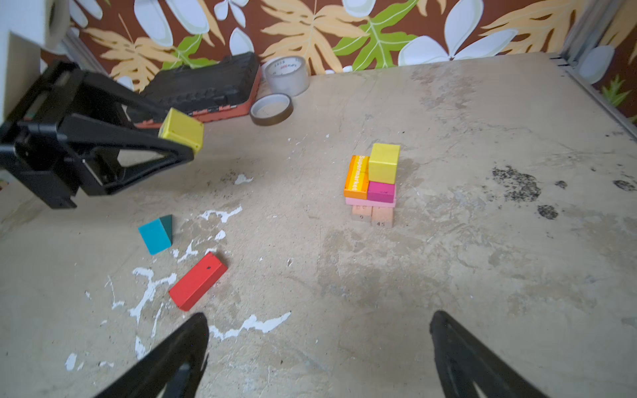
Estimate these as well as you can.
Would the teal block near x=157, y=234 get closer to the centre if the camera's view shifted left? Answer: Yes
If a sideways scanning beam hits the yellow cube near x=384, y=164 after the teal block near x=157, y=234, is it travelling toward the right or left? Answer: Right
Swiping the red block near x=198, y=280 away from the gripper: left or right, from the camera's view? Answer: Left
